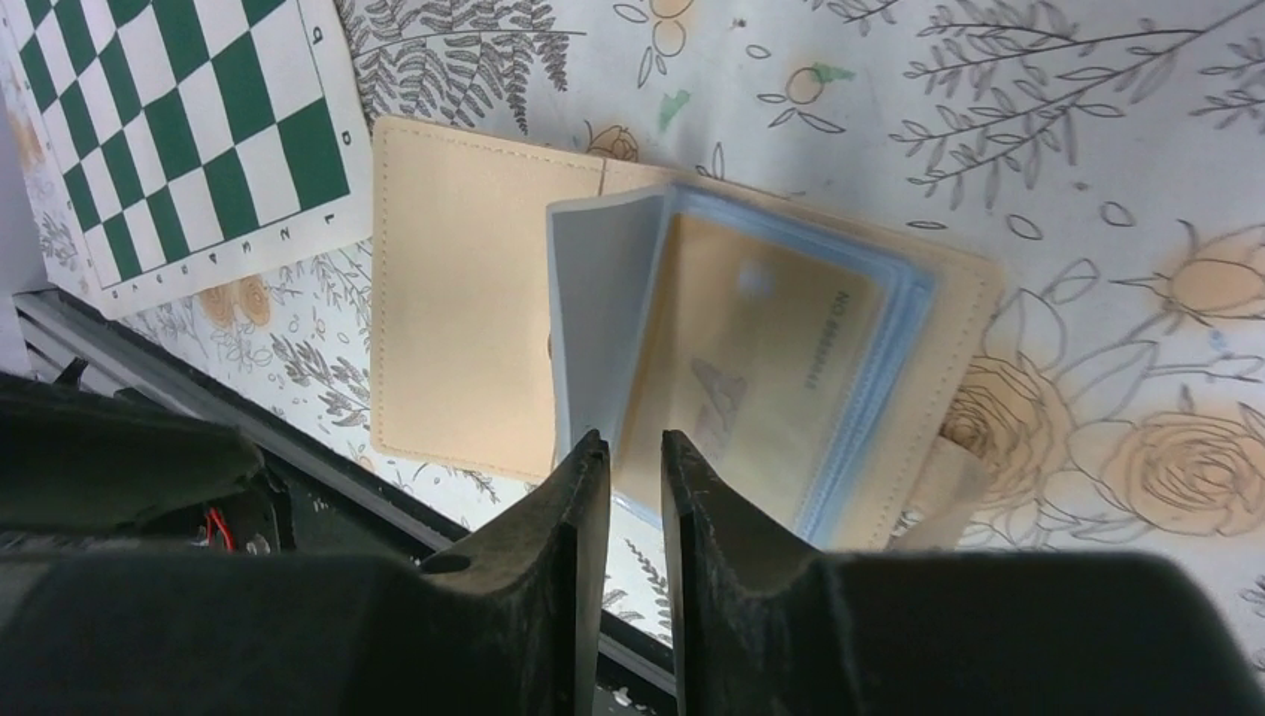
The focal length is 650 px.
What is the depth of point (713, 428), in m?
0.180
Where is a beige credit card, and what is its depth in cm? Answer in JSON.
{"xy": [761, 324], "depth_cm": 16.5}
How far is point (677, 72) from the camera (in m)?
0.164
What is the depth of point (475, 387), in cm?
19.7
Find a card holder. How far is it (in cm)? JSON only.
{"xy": [467, 187], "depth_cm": 17.3}
